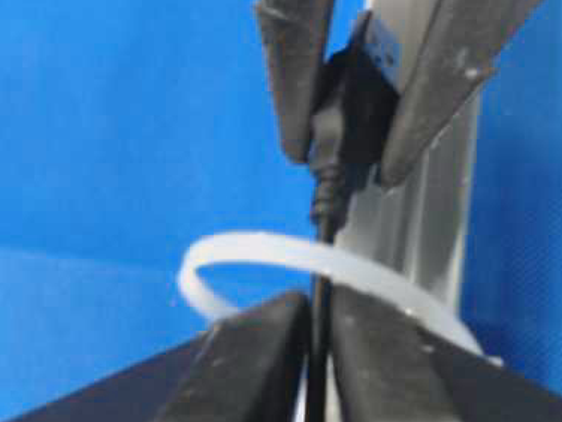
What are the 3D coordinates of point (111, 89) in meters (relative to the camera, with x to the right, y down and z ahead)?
(-0.045, -0.033, 0.266)

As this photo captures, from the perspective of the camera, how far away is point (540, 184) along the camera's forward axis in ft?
0.807

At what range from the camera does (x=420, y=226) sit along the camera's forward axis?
0.208 metres

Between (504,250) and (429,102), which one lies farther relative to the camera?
(504,250)

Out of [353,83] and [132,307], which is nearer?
[353,83]

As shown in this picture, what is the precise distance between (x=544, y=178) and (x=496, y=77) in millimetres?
33

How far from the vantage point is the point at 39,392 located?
0.740 ft

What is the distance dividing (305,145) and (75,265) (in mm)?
105

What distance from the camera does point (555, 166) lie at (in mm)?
248

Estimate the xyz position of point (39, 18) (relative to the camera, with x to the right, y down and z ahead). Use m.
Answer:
(-0.067, -0.053, 0.278)

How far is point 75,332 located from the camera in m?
0.232

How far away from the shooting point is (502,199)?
244 mm

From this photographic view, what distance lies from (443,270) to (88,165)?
0.331 feet

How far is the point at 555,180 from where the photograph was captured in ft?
0.808

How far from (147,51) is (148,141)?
2.9 centimetres

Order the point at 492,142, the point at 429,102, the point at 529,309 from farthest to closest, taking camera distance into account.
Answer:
1. the point at 492,142
2. the point at 529,309
3. the point at 429,102

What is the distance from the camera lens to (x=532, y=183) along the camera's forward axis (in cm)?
24.6

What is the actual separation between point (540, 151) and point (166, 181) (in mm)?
97

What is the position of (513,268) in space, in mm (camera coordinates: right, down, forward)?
(57, 14, 235)

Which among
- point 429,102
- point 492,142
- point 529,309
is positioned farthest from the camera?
point 492,142

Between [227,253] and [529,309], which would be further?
[529,309]

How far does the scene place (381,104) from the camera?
0.160 m
